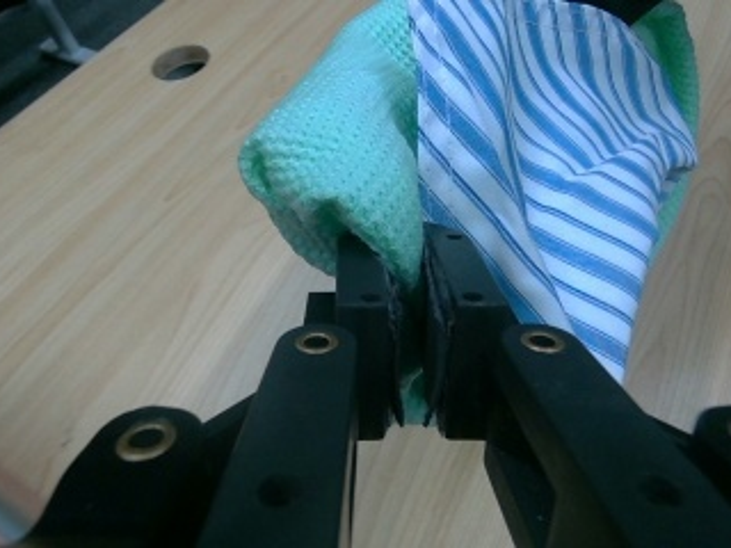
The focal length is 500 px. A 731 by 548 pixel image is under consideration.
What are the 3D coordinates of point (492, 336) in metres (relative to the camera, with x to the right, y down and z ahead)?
(0.020, 0.010, 0.078)

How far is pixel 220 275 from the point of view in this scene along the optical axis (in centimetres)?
28.9

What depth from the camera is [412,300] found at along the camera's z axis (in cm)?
9.9

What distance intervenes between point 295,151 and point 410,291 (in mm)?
35

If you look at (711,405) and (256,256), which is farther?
(256,256)

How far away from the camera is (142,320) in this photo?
0.912 feet

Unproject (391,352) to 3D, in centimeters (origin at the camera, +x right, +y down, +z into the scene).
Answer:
(0.4, 1.3, 8.5)

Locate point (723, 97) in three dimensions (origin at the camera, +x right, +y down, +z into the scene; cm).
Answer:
(23.7, -11.8, 32.7)

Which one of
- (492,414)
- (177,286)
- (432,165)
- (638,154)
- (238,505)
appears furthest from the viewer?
(177,286)

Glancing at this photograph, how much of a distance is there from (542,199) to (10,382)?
0.932ft

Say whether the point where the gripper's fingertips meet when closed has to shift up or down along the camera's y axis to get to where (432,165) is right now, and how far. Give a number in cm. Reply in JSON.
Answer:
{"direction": "up", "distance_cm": 2.6}

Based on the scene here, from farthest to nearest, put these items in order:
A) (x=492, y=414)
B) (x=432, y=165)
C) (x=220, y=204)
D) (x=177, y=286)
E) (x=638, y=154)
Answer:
(x=220, y=204) > (x=177, y=286) > (x=638, y=154) > (x=432, y=165) > (x=492, y=414)

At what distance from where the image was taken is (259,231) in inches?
11.96

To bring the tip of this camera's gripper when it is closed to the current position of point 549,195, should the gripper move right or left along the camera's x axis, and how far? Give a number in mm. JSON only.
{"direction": "right", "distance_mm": 41}

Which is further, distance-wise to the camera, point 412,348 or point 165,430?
point 412,348

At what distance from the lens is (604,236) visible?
127 millimetres

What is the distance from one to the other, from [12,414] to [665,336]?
33.2 cm

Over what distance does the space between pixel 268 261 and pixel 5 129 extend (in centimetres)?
27.0

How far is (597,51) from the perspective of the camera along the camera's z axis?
0.15 metres

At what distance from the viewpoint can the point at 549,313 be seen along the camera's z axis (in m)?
0.11

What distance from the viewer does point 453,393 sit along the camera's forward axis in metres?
0.08

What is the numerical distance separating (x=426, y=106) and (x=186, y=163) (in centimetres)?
27.6

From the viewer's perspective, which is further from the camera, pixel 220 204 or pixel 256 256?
pixel 220 204

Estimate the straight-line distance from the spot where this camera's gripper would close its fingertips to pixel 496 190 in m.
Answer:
0.03

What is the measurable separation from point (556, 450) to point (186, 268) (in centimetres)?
27.2

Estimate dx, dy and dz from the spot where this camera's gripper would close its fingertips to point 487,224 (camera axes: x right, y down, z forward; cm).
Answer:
(1.8, -1.3, 0.1)

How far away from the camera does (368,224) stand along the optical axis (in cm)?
9.4
